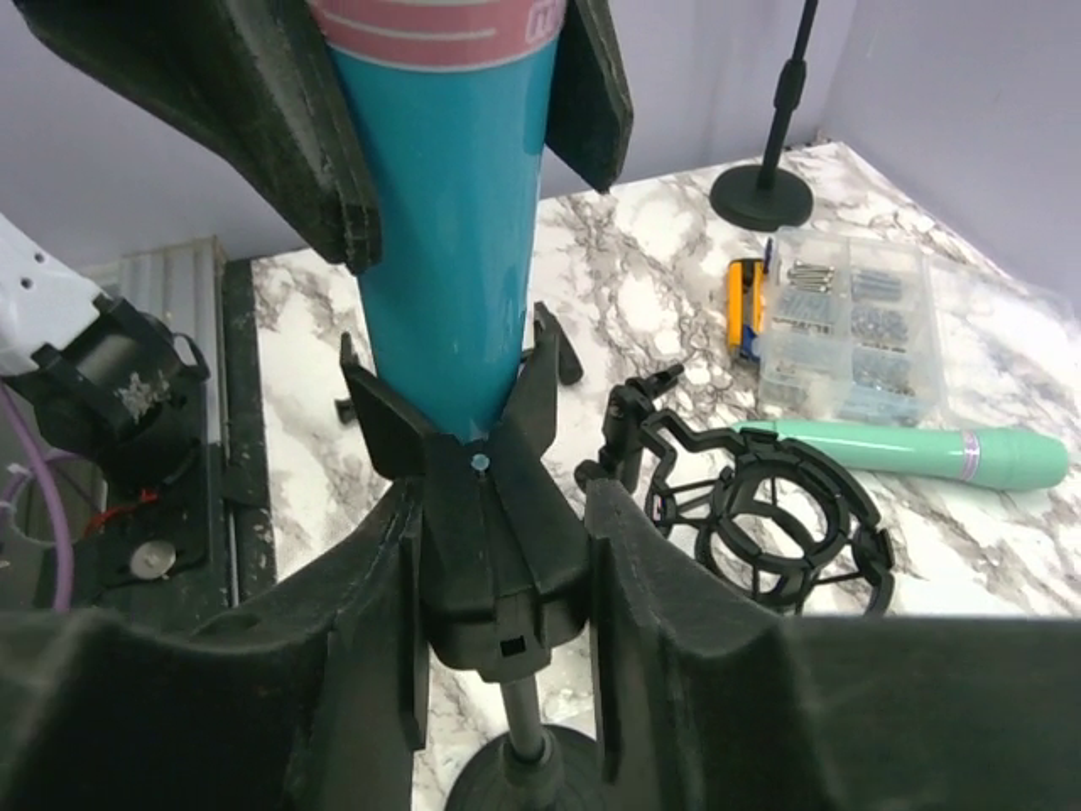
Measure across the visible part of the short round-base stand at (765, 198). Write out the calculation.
True size ≈ 10.9 cm
Edge pixels: (710, 198), (813, 198)
Apparent size = 813 - 710 = 103 px
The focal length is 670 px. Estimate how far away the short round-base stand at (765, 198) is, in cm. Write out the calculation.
Depth = focal length * true size / apparent size = 670 * 10.9 / 103 = 70.9 cm
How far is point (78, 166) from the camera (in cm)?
60.3
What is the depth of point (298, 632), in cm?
6.7
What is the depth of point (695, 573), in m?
0.090
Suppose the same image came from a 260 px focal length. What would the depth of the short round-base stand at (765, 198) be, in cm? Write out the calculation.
Depth = focal length * true size / apparent size = 260 * 10.9 / 103 = 27.5 cm
